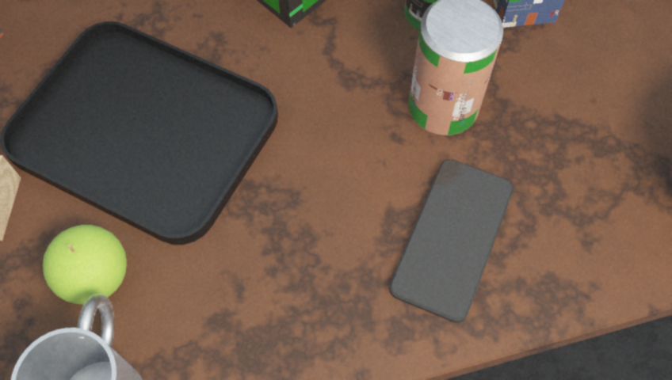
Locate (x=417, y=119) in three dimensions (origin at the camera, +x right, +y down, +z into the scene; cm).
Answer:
(7.5, -6.5, 68.4)

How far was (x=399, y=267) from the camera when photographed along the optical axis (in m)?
0.62

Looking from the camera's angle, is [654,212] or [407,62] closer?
[654,212]

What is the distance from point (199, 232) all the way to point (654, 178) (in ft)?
1.34

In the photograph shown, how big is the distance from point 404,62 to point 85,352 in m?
0.39

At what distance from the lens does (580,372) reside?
1359 mm

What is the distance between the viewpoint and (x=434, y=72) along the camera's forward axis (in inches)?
23.88

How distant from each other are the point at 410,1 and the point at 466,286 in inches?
11.25

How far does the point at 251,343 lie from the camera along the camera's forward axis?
60.2 centimetres

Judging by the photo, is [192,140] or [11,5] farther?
[11,5]

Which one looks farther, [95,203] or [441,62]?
[95,203]

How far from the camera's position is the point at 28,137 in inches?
26.95

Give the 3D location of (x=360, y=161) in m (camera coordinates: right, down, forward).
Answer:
(0.023, -0.026, 0.676)

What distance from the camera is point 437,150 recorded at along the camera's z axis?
681 millimetres

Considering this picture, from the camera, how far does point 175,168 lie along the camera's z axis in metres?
0.67

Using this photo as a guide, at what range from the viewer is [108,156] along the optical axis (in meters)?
0.68

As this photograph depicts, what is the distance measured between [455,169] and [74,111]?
1.176 feet
